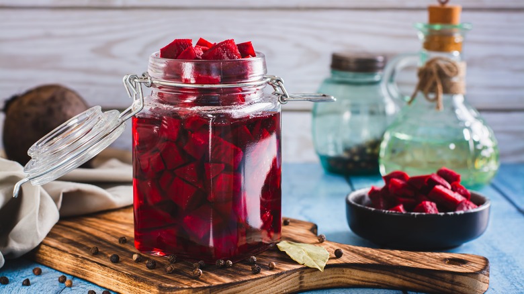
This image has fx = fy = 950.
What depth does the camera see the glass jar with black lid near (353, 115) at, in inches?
37.1 inches
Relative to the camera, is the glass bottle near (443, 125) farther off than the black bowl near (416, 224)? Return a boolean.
true
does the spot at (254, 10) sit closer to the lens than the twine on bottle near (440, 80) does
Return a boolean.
false
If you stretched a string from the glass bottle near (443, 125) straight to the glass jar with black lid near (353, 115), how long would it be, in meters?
0.105 meters
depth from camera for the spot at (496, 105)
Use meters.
1.034 meters
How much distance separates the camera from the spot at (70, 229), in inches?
28.8 inches
